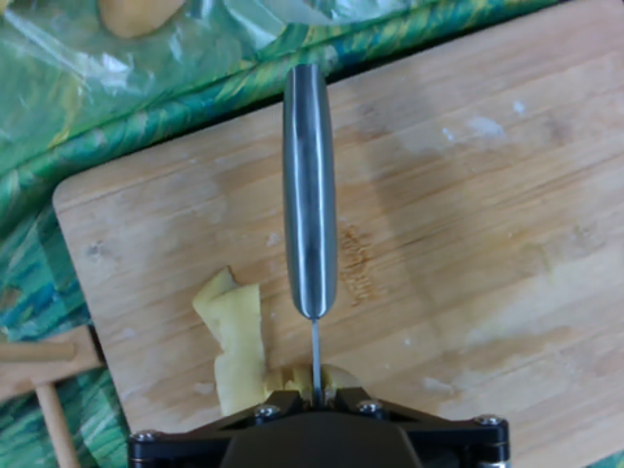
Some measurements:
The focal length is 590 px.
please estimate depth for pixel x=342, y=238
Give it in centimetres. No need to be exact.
29 cm, roughly.
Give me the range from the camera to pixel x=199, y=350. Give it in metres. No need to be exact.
That's 0.28 m.
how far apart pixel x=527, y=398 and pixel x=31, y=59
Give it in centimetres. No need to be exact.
Straight line: 32 cm.
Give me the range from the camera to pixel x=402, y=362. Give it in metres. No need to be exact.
0.28 m.
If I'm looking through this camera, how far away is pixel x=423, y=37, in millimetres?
311 mm, roughly.
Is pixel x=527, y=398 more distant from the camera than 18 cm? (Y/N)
Y
